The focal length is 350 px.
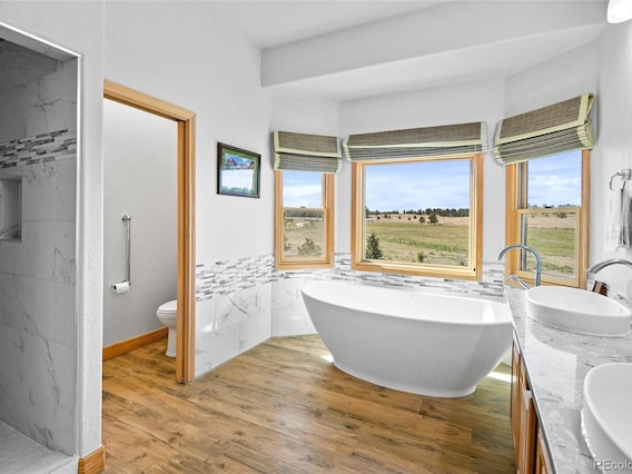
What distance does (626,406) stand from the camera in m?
0.93

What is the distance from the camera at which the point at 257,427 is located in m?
2.20

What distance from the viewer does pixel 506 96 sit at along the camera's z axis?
3.31 metres

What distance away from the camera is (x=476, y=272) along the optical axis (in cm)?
345

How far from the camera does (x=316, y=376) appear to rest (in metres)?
2.93

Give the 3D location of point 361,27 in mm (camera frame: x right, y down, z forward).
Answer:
(391, -1832, 3098)

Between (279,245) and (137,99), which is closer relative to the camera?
(137,99)

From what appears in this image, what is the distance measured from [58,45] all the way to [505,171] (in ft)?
11.3

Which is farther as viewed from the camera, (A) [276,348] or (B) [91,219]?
(A) [276,348]

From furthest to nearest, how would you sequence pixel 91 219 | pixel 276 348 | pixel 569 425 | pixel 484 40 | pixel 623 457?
1. pixel 276 348
2. pixel 484 40
3. pixel 91 219
4. pixel 569 425
5. pixel 623 457

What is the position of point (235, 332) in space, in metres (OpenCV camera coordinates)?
(-0.76, 0.89, 3.29)

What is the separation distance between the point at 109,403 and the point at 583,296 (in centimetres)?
307

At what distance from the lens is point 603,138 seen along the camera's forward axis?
8.17 ft

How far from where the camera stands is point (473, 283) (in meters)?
3.47

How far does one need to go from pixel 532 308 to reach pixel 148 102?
8.51ft

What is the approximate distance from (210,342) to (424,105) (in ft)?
10.1

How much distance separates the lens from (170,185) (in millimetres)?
3860

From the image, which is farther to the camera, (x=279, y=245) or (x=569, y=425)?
(x=279, y=245)

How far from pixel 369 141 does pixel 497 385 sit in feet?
8.34

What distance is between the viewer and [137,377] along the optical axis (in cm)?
287

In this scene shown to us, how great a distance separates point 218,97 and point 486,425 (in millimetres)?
3149

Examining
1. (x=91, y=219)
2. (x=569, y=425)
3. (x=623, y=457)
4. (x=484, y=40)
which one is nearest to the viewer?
(x=623, y=457)

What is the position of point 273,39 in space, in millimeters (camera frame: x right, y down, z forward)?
(-408, -1869, 3340)
